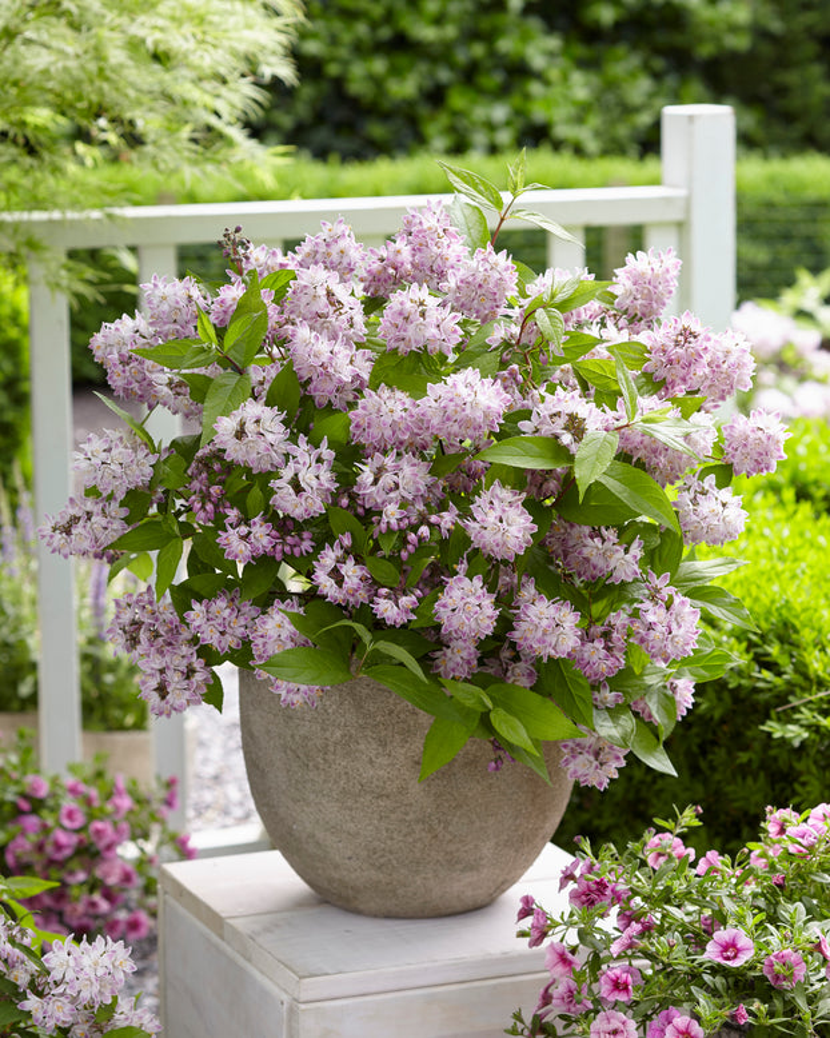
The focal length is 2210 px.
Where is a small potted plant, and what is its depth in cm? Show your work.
Location: (422, 535)
Edge pixels: (443, 909), (449, 172)
Span in the image = sqrt((449 - 443)^2 + (909 - 172)^2) = 737 px
Real span ≈ 61.6 cm
Distance = focal length * real span / span in the image = 2210 * 61.6 / 737 = 184.7 cm
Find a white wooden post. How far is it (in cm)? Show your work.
Location: (167, 428)
Edge pixels: (159, 244), (175, 825)
Span in the image = sqrt((175 - 159)^2 + (825 - 244)^2) = 581 px
Real span ≈ 73.1 cm
Distance = focal length * real span / span in the image = 2210 * 73.1 / 581 = 278.1 cm
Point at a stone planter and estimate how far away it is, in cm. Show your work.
Location: (386, 807)
Edge pixels: (242, 738), (533, 861)
Span in the image = sqrt((533 - 242)^2 + (861 - 738)^2) = 316 px
Real span ≈ 27.4 cm
Distance = focal length * real span / span in the image = 2210 * 27.4 / 316 = 191.6 cm
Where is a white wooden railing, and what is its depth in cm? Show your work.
Location: (372, 218)
Edge pixels: (36, 484), (730, 122)
Span in the image = sqrt((730 - 36)^2 + (484 - 122)^2) = 783 px
Real span ≈ 96.4 cm
Distance = focal length * real span / span in the image = 2210 * 96.4 / 783 = 272.1 cm
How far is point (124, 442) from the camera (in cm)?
186.4
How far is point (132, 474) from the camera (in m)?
1.852
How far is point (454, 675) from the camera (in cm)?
182.7
